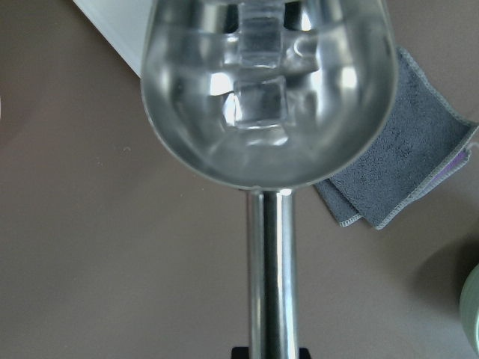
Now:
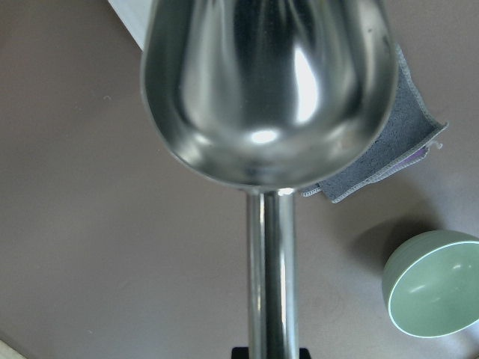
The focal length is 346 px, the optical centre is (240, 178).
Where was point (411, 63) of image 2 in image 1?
[423, 67]
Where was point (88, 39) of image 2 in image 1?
[106, 96]
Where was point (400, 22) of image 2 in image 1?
[401, 31]
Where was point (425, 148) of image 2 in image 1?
[466, 150]
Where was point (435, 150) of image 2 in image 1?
[477, 152]
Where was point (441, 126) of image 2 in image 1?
[475, 124]
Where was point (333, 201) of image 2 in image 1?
[377, 227]
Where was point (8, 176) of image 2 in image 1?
[35, 243]
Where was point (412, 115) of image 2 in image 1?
[441, 118]
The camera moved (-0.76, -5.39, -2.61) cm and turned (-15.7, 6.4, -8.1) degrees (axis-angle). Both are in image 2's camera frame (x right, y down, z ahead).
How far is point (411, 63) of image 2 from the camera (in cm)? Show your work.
In image 1: (423, 67)
Lens distortion: small
With the camera's turn undone = (423, 67) rotated by (15.7, -6.4, 8.1) degrees = (416, -12)
Shift in y = -12 - 63 = -75 px
Pixels from centre = -12 - 178 = -190 px
Depth = (focal length · move down - pixels from centre · move ahead) / shift = (346 · (-5.39) - (-190) · (-2.61)) / (-75) = (-1864.94 - 495.9) / (-75) = -2360.84 / (-75) = 31.5 cm
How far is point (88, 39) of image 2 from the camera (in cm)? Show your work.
In image 1: (106, 96)
Lens distortion: small
With the camera's turn undone = (106, 96) rotated by (15.7, -6.4, 8.1) degrees = (62, -48)
Shift in y = -48 - 39 = -87 px
Pixels from centre = -48 - 178 = -226 px
Depth = (focal length · move down - pixels from centre · move ahead) / shift = (346 · (-5.39) - (-226) · (-2.61)) / (-87) = (-1864.94 - 589.86) / (-87) = -2454.8 / (-87) = 28.2 cm
